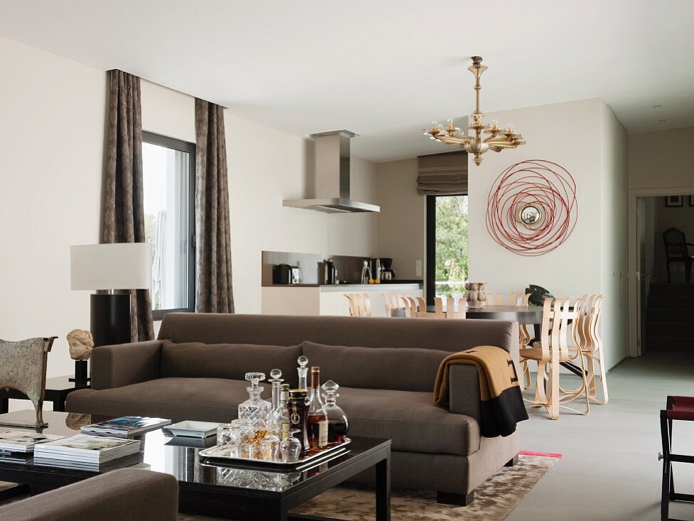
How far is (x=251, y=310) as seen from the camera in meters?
8.01

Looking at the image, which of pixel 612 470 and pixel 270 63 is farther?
pixel 270 63

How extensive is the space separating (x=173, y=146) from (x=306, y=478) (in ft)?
17.3

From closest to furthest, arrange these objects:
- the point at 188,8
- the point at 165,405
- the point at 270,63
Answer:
the point at 165,405
the point at 188,8
the point at 270,63

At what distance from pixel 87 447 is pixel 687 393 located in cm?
581

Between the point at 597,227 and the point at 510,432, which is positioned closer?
the point at 510,432

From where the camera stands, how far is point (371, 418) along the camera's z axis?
11.1 feet

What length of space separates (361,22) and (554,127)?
328cm

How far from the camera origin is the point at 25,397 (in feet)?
11.3

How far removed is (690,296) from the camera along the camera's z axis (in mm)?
11672

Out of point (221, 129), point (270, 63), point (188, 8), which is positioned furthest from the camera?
point (221, 129)

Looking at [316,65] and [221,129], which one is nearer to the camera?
[316,65]

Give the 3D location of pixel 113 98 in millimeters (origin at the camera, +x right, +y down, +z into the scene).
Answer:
(-1929, -1337, 6015)

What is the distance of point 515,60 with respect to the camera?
6071 millimetres

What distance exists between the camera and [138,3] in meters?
4.71

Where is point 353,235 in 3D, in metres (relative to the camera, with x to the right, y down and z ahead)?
(0.09, -0.35, 10.21)

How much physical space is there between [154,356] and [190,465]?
2.26 m

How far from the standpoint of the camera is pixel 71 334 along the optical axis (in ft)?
14.2

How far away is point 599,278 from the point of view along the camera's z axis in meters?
7.53

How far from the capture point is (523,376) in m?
6.73

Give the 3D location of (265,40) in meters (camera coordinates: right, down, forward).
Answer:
(-0.61, -1.65, 5.47)

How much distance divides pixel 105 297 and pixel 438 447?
2.42 meters

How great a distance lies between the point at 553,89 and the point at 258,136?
316 centimetres
